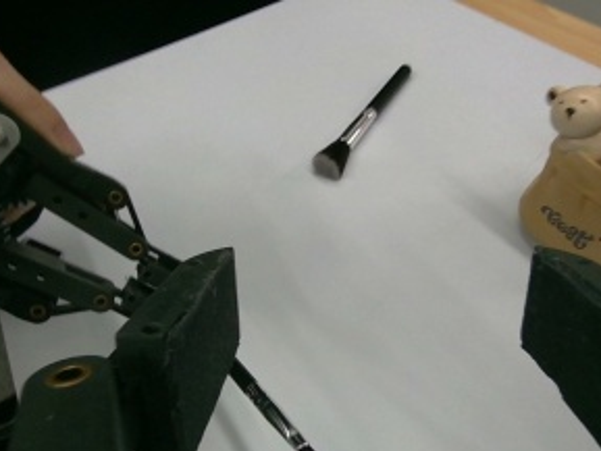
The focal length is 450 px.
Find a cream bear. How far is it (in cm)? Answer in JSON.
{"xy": [583, 104], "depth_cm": 21.4}
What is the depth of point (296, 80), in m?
0.426
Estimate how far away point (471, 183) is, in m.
0.326
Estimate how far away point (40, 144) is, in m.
0.158
